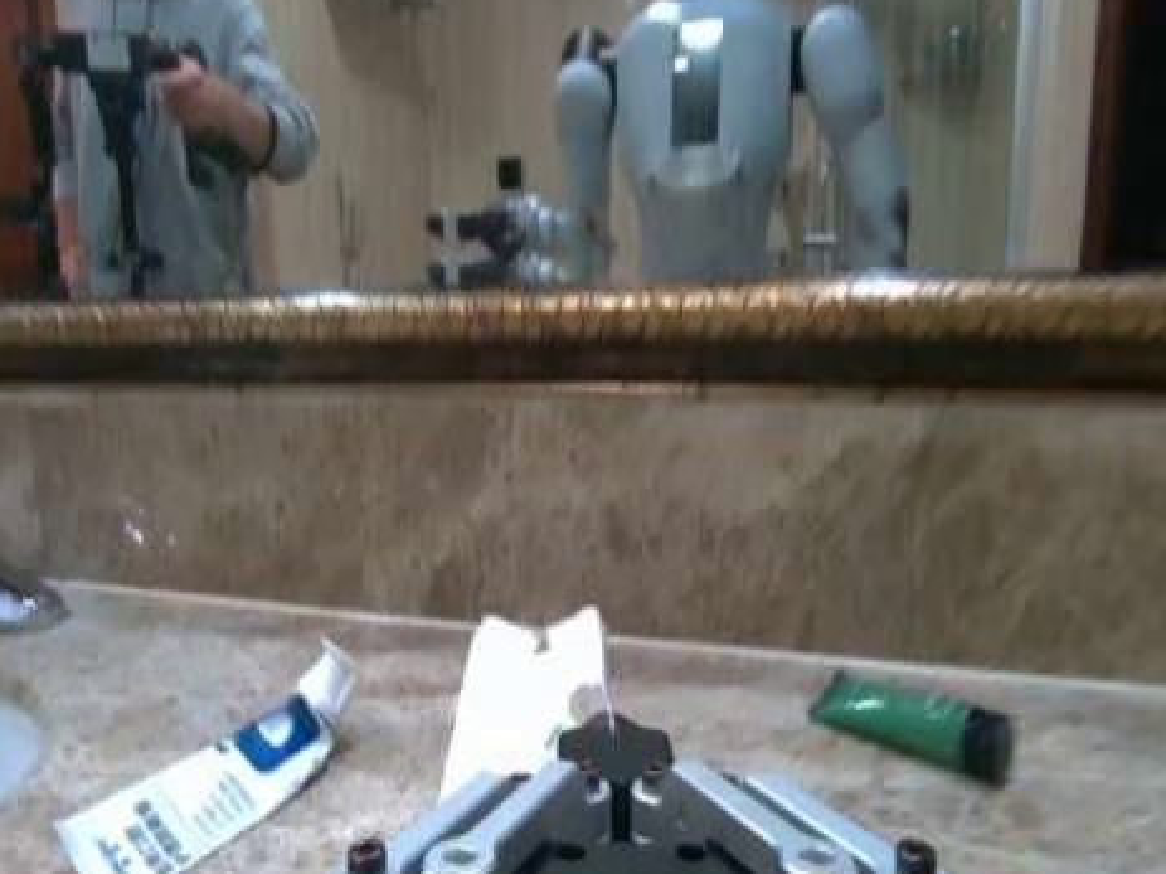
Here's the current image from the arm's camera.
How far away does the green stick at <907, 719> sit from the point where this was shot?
The camera is 42.1cm from the green stick at <907, 719>.
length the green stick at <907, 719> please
Around 9.7cm long.
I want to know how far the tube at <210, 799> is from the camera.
That's 39.2cm.
